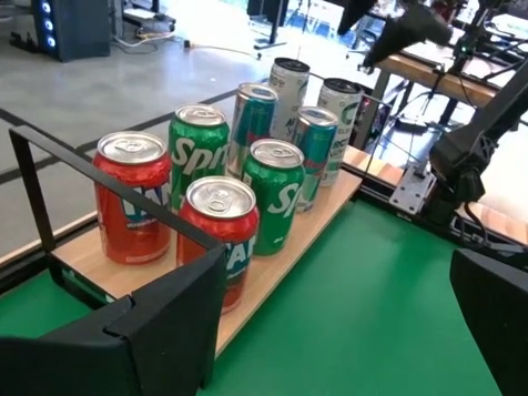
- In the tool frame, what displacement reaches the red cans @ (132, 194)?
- 13.1 centimetres left, 2.3 centimetres down and 13.7 centimetres forward
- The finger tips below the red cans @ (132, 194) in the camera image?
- yes
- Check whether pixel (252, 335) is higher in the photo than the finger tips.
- no
